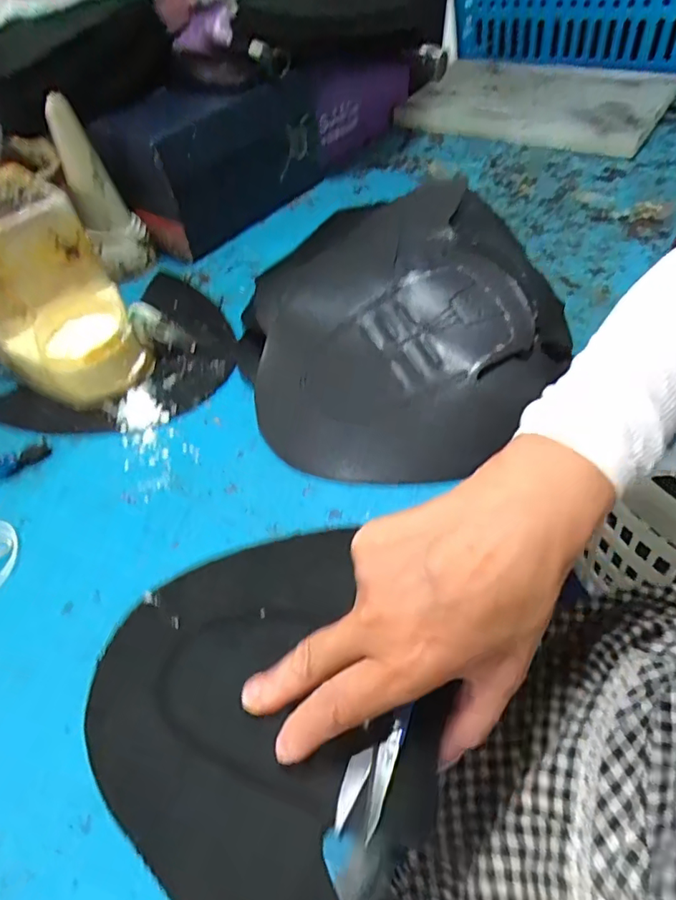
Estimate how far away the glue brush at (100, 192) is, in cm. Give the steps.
Opposite edges: (46, 96), (141, 274)
True span across the view ≈ 17.9 cm
Apparent span = √((141 − 46)² + (274 − 96)²) = 202 px
Focal length ≈ 530 px
Distance from the camera = focal length × true span ÷ apparent span = 530 × 17.9 ÷ 202 = 47.0 cm
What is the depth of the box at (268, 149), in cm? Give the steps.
Opposite edges: (135, 211), (399, 60)
True span across the view ≈ 32.5 cm
Apparent span = √((399 − 135)² + (211 − 60)²) = 304 px
Distance from the camera = focal length × true span ÷ apparent span = 530 × 32.5 ÷ 304 = 56.7 cm
